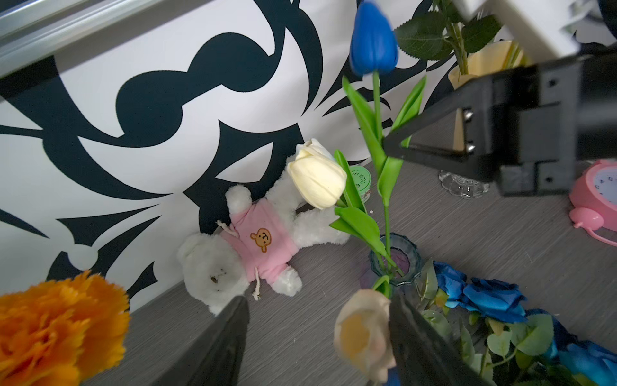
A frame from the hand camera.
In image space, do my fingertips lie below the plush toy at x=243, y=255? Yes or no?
Yes.
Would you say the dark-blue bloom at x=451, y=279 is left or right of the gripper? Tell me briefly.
Looks like right.
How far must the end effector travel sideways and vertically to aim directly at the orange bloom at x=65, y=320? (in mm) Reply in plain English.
130 millimeters to the left and 22 millimeters down, then it's aligned.
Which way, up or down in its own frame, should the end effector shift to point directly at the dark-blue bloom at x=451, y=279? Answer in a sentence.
For pointing at the dark-blue bloom at x=451, y=279, the required vertical shift in the end effector's frame is down.
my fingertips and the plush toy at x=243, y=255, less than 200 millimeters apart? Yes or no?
no
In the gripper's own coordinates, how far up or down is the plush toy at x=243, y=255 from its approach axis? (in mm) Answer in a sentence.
For the arm to point straight at the plush toy at x=243, y=255, its up/down shift in the tool frame is 185 millimeters down.
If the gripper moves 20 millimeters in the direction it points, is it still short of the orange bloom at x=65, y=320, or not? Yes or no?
no
